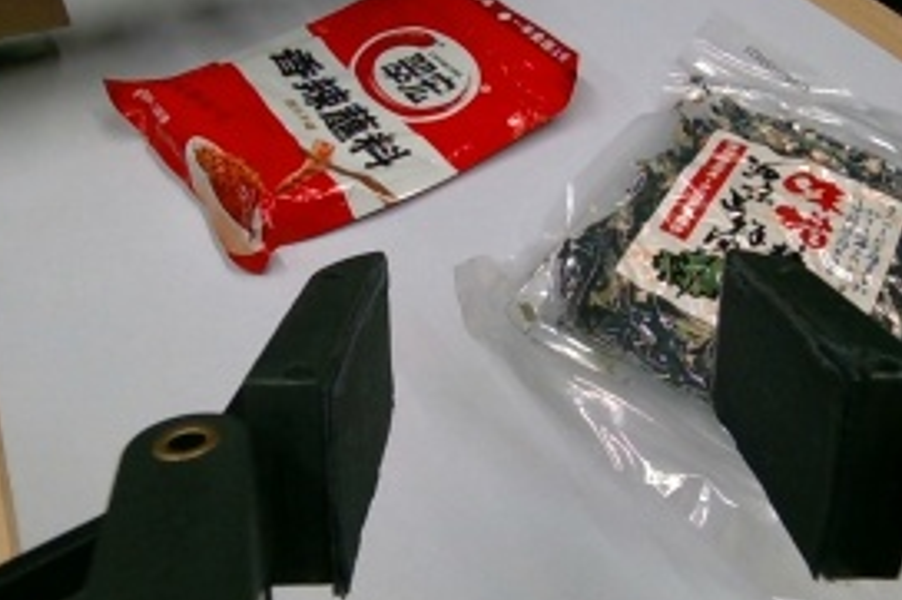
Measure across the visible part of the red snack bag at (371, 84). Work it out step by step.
Real size: about 21.2 cm
Edge pixels: (179, 178), (519, 13)
Size in the image = sqrt((519 - 179)^2 + (178 - 13)^2) = 378 px
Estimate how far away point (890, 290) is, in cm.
30.8
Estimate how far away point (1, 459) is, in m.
0.271
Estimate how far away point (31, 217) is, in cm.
34.0
